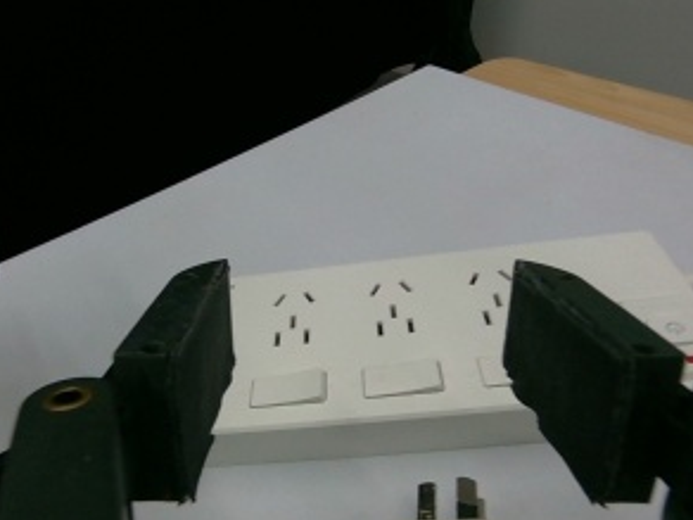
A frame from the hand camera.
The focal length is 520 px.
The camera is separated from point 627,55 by 49.9 inches.
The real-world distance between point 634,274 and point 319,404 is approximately 5.6 inches.
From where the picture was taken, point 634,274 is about 8.7 inches away.
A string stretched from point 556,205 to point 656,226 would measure 2.0 inches.
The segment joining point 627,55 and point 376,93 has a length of 43.6 inches.
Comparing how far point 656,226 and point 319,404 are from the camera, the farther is point 656,226.
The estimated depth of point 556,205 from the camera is 11.9 inches.
